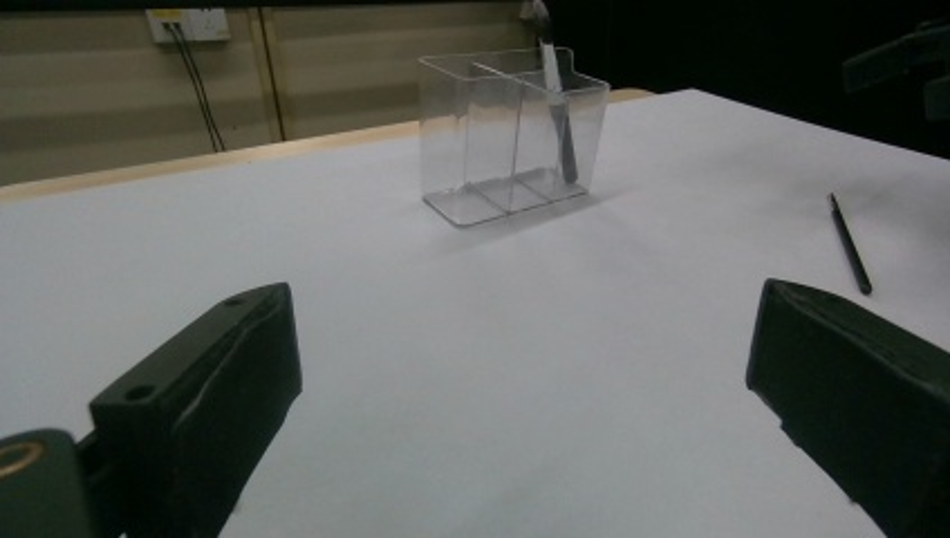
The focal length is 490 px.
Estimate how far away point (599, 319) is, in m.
0.263
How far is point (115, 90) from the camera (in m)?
1.157
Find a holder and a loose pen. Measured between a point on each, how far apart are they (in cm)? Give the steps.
Holder: at (514, 135), depth ≈ 31.8 cm
Loose pen: at (848, 243), depth ≈ 33.7 cm
Difference in the image plane ≈ 24.5 cm
Depth difference = 33.7 - 31.8 = 1.9 cm
Straight-line distance = √(difference in the image plane² + depth difference²) = √(24.5² + 1.9²) = 24.6 cm
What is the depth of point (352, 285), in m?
0.277
